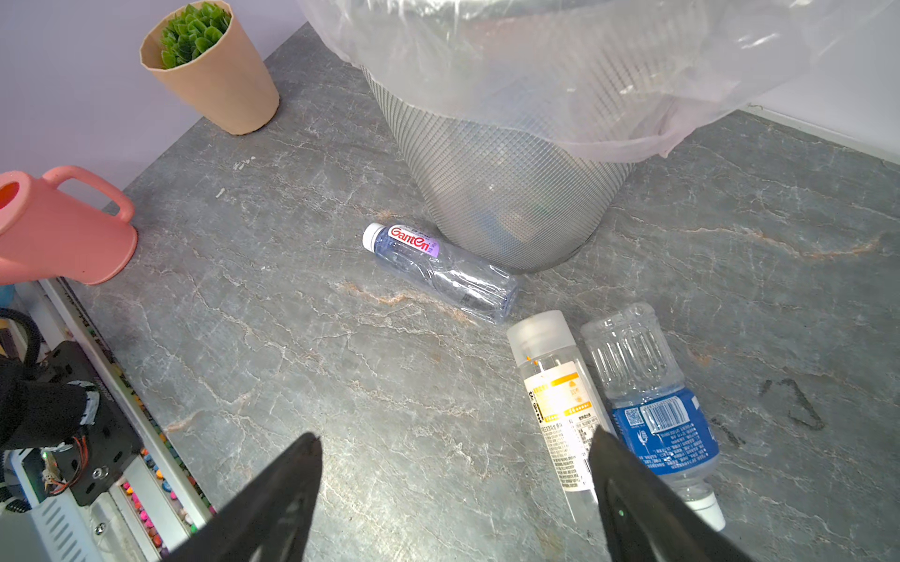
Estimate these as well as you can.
1. Would a gripper moving from the yellow-labelled bottle @ (554,398) to the red-lettered label @ (414,241) need to go leftward in the frame?
Yes
2. If every pixel's x is replaced by the image width minus x, which side of the red-lettered label @ (414,241) does the yellow-labelled bottle @ (554,398) land on, left or right?
Left
